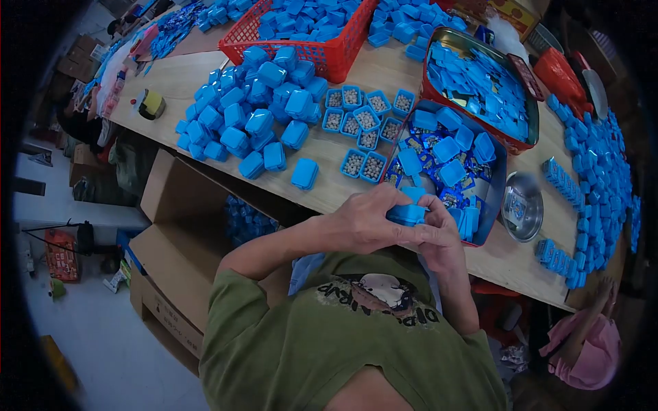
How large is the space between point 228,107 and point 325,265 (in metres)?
0.422

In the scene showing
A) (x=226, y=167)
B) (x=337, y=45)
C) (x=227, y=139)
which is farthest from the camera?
(x=226, y=167)

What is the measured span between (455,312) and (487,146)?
359mm

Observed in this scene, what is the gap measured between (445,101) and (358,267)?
0.394 metres

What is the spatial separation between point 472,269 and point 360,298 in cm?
29.2

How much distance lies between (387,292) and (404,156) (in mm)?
275

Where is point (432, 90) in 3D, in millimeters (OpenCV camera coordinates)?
(207, -261, 364)

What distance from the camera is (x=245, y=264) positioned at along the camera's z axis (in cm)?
30.3

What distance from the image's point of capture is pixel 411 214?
0.809 ft

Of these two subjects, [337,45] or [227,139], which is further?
[227,139]

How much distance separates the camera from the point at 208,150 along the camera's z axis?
1.435ft

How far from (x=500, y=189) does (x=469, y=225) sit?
0.407 feet

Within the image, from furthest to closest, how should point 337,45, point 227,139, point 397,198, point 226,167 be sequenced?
point 226,167 > point 227,139 > point 337,45 > point 397,198

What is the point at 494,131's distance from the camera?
34.8 centimetres

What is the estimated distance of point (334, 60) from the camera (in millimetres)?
369

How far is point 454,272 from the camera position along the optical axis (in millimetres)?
255

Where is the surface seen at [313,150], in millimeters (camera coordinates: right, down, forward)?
(-50, -133, 448)

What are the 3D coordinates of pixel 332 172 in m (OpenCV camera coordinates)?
(-0.008, -0.082, 0.444)

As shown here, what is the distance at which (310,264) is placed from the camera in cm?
46.4

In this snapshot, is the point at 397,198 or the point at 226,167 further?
the point at 226,167

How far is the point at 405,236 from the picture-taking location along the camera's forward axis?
0.746ft

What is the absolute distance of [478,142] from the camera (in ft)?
1.198
